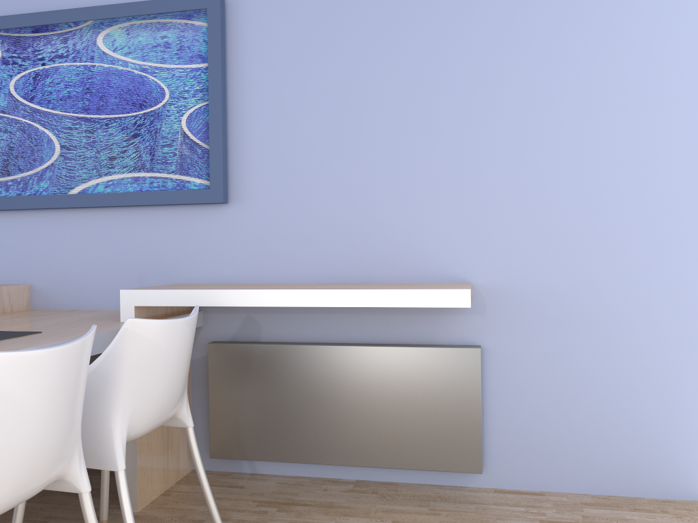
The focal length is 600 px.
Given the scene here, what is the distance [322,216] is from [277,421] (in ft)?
2.94

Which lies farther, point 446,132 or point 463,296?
point 446,132

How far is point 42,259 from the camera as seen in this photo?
287cm

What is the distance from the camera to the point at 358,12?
100 inches

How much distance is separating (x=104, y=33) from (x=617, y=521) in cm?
288

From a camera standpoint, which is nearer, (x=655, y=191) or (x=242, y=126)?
(x=655, y=191)

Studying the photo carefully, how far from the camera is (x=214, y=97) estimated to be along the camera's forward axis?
2.61 metres

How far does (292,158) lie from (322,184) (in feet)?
0.58

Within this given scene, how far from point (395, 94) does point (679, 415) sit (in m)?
1.69

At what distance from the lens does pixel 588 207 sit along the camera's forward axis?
2377mm

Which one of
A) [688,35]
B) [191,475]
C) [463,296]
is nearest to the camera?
[463,296]

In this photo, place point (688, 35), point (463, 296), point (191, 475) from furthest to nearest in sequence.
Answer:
point (191, 475)
point (688, 35)
point (463, 296)

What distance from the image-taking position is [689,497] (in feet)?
7.61

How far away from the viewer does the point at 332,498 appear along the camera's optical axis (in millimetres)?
2386

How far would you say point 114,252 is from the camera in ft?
9.16

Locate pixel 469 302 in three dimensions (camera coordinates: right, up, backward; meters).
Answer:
(0.40, -0.14, -2.02)

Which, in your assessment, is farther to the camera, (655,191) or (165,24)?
(165,24)

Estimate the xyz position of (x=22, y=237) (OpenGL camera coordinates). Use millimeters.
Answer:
(-1561, 116, -2888)

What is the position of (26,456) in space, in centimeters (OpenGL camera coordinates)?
(-68, -41, -128)

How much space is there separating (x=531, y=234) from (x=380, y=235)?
0.61 meters

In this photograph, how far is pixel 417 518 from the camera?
86.3 inches

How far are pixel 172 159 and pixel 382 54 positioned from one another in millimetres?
1012

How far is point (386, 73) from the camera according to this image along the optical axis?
2.53 metres
